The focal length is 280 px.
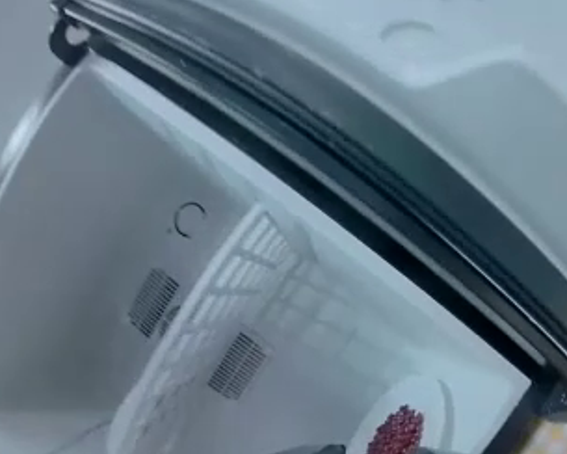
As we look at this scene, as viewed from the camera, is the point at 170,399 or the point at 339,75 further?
the point at 170,399

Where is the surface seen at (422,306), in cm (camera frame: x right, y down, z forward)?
(7.9, 4.3, 14.3)

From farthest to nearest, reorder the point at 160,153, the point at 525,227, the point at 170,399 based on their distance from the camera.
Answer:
the point at 160,153 → the point at 170,399 → the point at 525,227

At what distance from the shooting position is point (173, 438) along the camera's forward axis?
1.134ft

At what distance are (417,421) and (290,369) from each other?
0.188 metres

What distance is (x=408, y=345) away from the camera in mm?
300

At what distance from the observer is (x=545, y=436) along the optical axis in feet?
0.343

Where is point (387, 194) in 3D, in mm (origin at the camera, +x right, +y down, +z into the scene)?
(40, -14, 110)

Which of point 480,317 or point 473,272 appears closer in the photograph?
point 473,272

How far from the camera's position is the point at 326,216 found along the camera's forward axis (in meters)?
0.160

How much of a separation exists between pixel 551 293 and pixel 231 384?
37.9 centimetres

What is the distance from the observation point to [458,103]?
0.294 feet

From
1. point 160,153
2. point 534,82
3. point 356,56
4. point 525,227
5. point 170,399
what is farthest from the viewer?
point 160,153

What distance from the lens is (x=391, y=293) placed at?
158 millimetres

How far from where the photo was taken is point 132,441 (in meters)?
0.213

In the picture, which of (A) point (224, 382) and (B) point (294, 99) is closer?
(B) point (294, 99)

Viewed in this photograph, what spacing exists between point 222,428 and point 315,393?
0.147 m

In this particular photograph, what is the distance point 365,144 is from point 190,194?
1.086 ft

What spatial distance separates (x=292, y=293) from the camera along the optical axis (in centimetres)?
36.1

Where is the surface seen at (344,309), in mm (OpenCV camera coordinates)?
(75, 104, 343)

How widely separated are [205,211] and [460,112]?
350 millimetres

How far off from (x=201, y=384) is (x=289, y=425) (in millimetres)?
135

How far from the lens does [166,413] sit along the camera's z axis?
0.287 m
